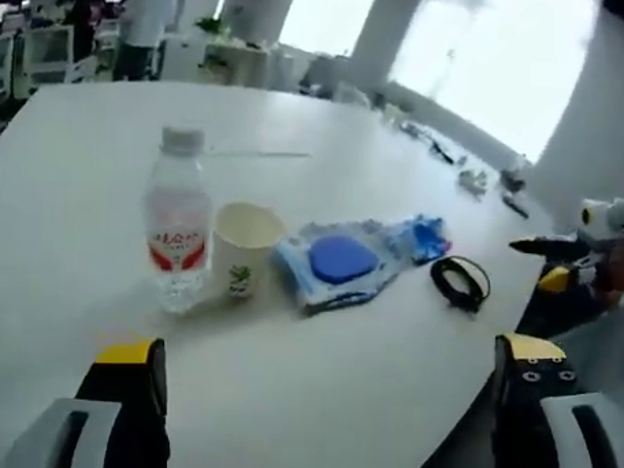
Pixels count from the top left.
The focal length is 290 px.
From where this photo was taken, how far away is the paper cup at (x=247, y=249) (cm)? About 24 centimeters.
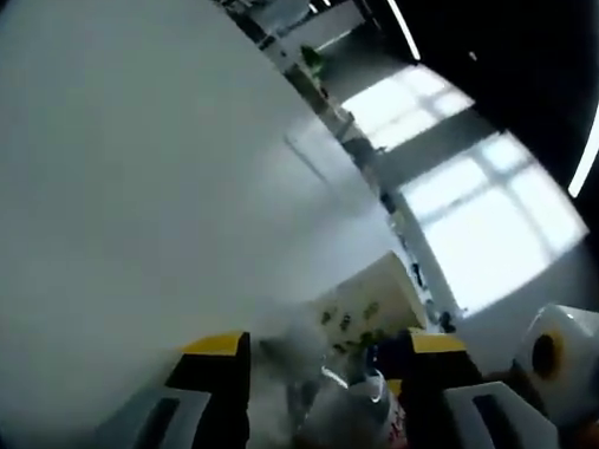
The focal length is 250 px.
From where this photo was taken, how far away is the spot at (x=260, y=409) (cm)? About 10 centimeters.
